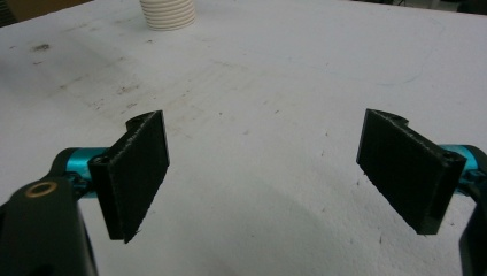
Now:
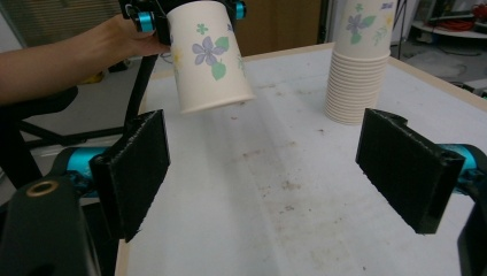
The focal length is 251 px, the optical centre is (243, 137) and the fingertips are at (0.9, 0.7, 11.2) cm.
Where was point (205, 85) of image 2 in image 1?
out of view
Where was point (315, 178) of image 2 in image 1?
[153, 74]
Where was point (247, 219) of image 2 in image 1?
[83, 132]
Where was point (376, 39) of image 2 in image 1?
out of view
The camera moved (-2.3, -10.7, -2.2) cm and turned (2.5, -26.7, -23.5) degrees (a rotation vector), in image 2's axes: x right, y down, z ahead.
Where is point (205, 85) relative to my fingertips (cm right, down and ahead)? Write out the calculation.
Match in image 1: out of view, so can't triangulate
Depth by eye ≈ 17.8 cm
Right of the camera = (x − centre x) × depth / focal length = (205 − 243) × 17.8 / 251 = -2.7 cm
Down from the camera = (y − centre y) × depth / focal length = (85 − 137) × 17.8 / 251 = -3.7 cm
From the fingertips = (right, down, depth) − fingertips = (-2.7, -3.7, 17.8) − (0.9, 0.7, 11.2) = (-3.6, -4.4, 6.6) cm
Is that point where the fingertips would close? no
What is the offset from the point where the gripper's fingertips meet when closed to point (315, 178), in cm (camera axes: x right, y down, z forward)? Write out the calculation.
Match in image 1: (153, 74)
Lens distortion: small
With the camera's turn undone = (153, 74) rotated by (-2.5, 26.7, 23.5) degrees = (300, 81)
Parallax in y = 81 − 178 = -97 px
Pixels from centre = 81 − 137 = -56 px
Depth = (focal length × move down − pixels from centre × move ahead) / parallax = (251 × (-10.7) − (-56) × (-2.2)) / (-97) = (-2685.7 − 123.2) / (-97) = -2808.9 / (-97) = 29.0 cm
Right of the camera = (x − centre x) × depth / focal length = (315 − 243) × 29.0 / 251 = 8.3 cm
Down from the camera = (y − centre y) × depth / focal length = (178 − 137) × 29.0 / 251 = 4.7 cm
From the fingertips = (right, down, depth) − fingertips = (8.3, 4.7, 29.0) − (0.9, 0.7, 11.2) = (7.4, 4.0, 17.8) cm
Is that point where the fingertips would close? no
